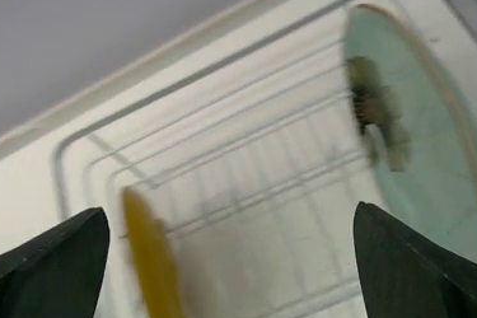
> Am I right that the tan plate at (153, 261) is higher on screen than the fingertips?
no
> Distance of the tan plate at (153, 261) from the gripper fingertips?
about 21 centimeters
